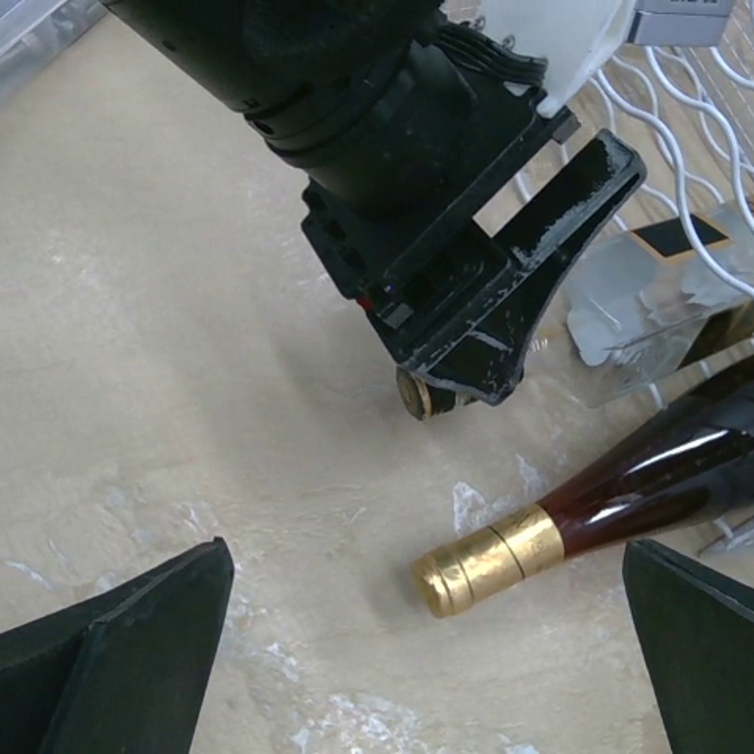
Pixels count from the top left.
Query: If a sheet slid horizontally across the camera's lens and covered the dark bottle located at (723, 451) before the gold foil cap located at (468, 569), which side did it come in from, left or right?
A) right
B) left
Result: A) right
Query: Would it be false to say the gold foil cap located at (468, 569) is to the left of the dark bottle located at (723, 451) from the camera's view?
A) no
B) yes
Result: A) no
